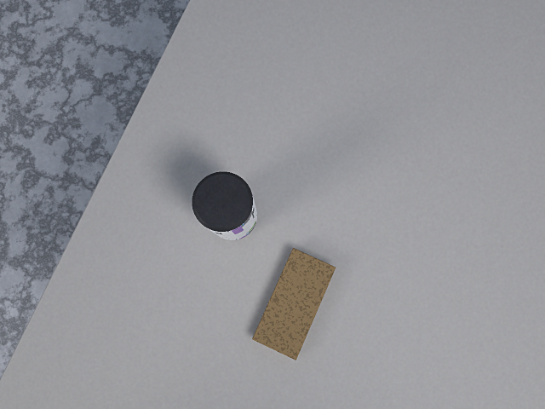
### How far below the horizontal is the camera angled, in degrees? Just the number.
81

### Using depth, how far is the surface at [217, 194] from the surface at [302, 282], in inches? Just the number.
6.7

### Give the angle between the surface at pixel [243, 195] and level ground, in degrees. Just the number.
1

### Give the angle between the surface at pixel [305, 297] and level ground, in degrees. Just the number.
0

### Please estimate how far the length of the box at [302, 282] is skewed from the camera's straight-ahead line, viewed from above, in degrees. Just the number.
26

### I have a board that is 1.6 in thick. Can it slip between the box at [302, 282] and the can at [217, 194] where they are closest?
Yes.

